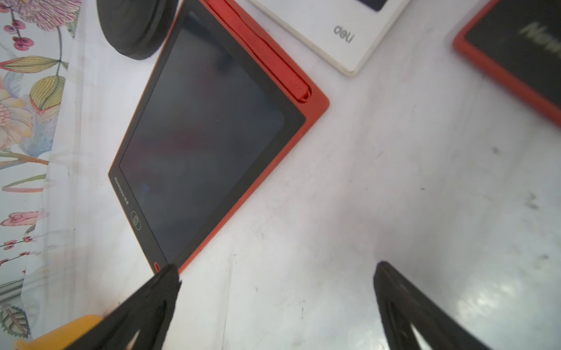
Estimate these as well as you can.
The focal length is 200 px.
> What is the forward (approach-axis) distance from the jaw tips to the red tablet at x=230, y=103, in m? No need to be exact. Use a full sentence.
The remaining forward travel before the fingers are even with the red tablet at x=230, y=103 is 0.08 metres.
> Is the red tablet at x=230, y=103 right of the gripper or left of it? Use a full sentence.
Compared with the jaws, the red tablet at x=230, y=103 is off to the left.
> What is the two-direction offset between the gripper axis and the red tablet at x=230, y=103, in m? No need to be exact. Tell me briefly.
Move the gripper 0.03 metres left and 0.06 metres up.
